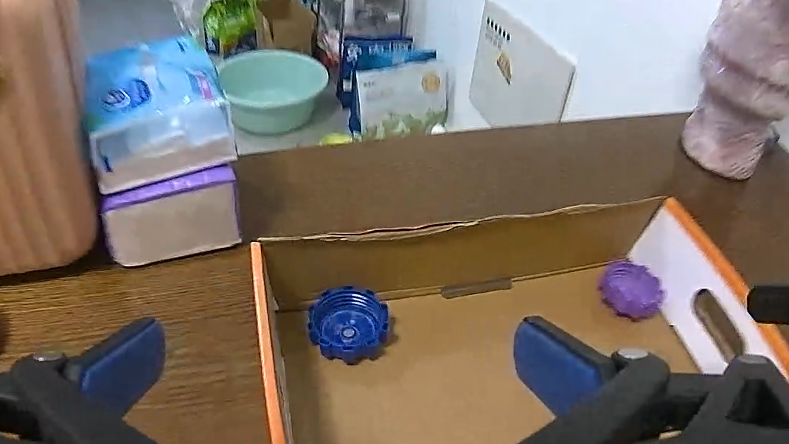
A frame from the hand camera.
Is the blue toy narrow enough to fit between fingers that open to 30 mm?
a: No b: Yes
a
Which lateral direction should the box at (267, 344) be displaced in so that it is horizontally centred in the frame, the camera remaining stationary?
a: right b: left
a
